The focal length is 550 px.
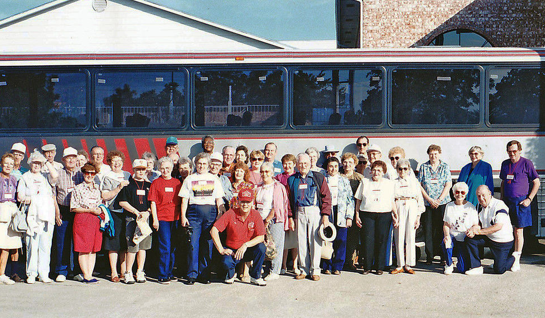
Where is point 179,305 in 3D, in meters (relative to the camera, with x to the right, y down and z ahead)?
(-1.04, 1.63, 6.16)

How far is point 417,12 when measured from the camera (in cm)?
1590

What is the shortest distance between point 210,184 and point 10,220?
2623mm

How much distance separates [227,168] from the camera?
8.04 metres

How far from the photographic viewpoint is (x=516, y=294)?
667 cm

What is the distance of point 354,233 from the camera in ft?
26.0

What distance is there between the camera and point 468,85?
913 centimetres

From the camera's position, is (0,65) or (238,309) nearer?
(238,309)

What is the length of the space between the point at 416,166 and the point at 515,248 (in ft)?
6.42

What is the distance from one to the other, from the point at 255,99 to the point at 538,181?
4.49 m

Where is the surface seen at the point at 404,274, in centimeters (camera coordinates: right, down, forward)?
(182, 160, 765)

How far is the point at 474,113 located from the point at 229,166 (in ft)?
13.7

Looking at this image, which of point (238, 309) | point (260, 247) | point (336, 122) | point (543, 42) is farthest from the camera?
point (543, 42)

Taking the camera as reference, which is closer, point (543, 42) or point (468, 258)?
point (468, 258)

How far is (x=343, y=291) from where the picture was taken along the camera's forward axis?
676 centimetres

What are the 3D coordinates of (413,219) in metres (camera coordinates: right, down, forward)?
(1.98, 0.84, 7.76)

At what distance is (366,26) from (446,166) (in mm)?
8558

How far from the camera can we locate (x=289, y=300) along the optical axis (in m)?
6.33

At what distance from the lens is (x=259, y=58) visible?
923cm

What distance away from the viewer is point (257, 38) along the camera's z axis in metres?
20.3

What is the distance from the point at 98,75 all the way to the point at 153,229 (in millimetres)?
3274

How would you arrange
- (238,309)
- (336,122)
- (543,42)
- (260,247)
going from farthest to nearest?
1. (543,42)
2. (336,122)
3. (260,247)
4. (238,309)

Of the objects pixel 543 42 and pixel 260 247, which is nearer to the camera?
pixel 260 247
